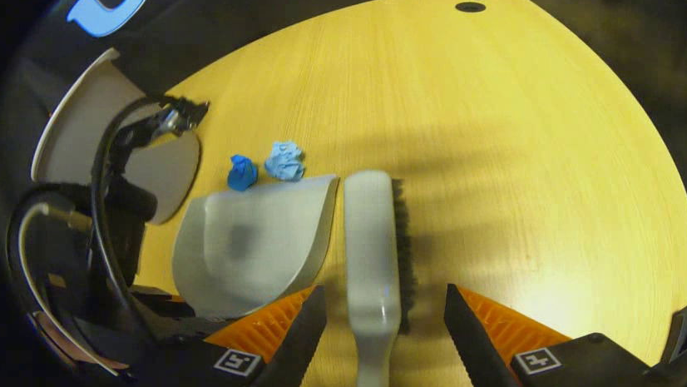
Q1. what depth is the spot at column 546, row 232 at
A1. 165 mm

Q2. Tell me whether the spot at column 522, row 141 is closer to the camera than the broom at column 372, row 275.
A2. no

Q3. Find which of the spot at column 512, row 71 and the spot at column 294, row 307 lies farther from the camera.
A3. the spot at column 512, row 71

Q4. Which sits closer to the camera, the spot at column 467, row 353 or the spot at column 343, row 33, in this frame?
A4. the spot at column 467, row 353

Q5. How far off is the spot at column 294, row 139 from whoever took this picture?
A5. 304 mm

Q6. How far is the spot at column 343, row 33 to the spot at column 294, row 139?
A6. 256 mm

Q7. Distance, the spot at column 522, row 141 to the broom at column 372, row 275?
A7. 189 mm

